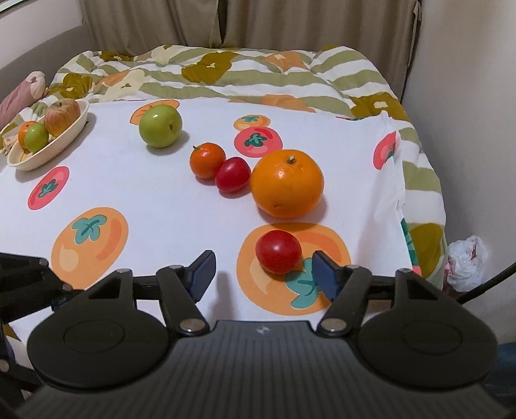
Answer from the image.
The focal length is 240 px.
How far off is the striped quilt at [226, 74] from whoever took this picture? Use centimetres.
Maybe 80.4cm.
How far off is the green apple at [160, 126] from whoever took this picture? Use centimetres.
It's about 25.0cm away.
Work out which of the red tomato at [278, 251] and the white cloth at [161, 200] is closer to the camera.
The red tomato is closer to the camera.
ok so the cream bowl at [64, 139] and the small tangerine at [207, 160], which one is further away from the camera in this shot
Looks like the cream bowl.
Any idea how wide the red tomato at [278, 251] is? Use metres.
It's about 0.033m across.
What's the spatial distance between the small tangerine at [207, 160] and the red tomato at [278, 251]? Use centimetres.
Roughly 11.3cm.
